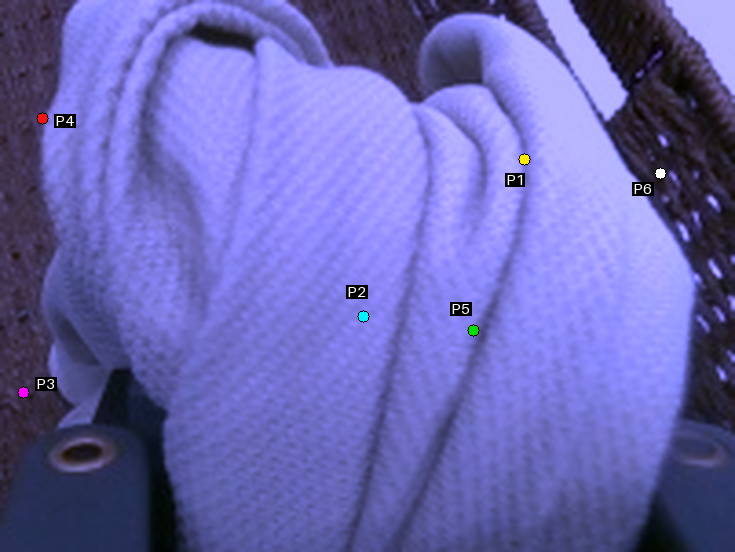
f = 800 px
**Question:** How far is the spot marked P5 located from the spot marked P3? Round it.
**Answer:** 10 in

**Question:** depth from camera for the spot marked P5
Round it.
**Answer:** 3 in

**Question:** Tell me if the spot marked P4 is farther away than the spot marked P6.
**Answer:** Yes

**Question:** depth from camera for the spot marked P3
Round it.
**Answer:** 11 in

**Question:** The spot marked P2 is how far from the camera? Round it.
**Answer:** 3 in

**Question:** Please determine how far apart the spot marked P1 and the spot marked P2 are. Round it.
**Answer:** 1 in

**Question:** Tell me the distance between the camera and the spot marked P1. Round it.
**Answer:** 3 in

